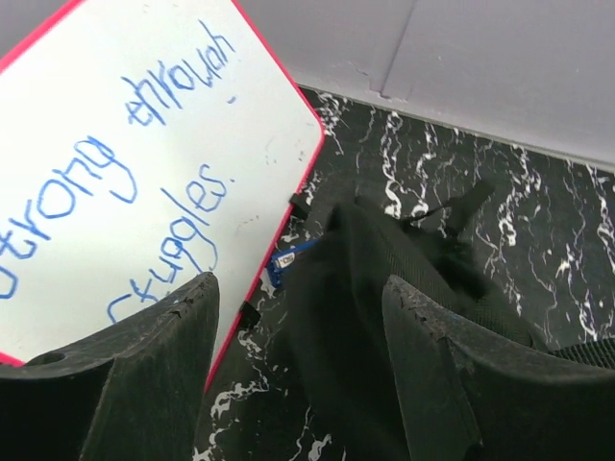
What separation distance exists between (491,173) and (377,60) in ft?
0.82

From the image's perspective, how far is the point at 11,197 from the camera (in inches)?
11.48

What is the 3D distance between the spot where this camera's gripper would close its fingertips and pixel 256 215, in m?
0.33

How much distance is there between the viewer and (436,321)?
3.84 inches

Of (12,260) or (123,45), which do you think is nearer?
(12,260)

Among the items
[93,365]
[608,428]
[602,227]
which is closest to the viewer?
[608,428]

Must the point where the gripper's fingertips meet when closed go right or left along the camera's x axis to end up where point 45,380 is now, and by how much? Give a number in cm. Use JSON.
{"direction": "left", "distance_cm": 2.9}

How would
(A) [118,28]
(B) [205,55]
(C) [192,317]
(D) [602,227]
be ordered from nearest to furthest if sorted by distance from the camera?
(C) [192,317]
(A) [118,28]
(B) [205,55]
(D) [602,227]

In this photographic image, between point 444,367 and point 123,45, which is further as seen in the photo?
point 123,45

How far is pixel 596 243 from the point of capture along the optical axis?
23.64 inches

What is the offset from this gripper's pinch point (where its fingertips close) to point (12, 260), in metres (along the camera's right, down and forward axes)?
(-0.206, 0.002, 0.141)

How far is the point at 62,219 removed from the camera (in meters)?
0.32

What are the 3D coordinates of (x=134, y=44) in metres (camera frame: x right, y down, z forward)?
(-0.155, -0.167, 0.370)

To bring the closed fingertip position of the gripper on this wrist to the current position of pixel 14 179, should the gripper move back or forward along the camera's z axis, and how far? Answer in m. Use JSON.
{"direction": "forward", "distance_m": 0.144}

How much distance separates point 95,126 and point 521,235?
21.55 inches

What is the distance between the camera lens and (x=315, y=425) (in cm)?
42.4

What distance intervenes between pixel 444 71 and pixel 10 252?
60.6 cm

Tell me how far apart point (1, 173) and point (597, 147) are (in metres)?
0.81

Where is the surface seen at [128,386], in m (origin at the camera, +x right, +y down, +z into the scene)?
(-0.032, 0.028, 0.073)

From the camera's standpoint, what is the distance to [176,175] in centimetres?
39.7

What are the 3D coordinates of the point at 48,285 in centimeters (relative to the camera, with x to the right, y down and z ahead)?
(-19.3, 4.1, 30.6)

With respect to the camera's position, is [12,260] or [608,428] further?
[12,260]

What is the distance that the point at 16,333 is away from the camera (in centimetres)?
28.8

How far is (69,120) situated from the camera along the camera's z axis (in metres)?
0.32

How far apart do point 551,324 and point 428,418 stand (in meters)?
0.52

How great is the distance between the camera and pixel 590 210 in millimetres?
632

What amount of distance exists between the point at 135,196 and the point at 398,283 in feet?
0.97
